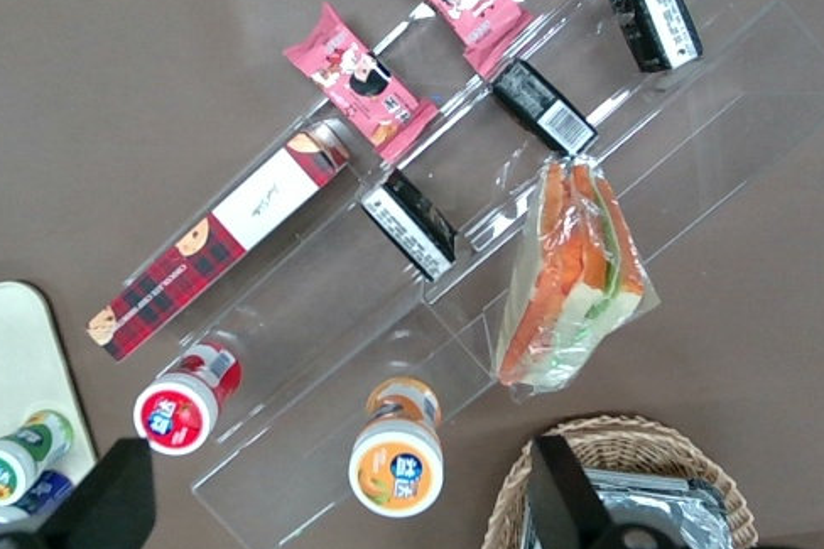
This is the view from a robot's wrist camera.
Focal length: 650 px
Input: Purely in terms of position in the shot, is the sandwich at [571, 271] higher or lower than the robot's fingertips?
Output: The sandwich at [571, 271] is higher in the shot.
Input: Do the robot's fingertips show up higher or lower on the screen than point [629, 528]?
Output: The robot's fingertips are higher in the picture.
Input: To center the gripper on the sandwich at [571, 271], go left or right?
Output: I'd say right.
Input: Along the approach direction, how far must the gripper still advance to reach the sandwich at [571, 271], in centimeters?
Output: 18.2cm or so.
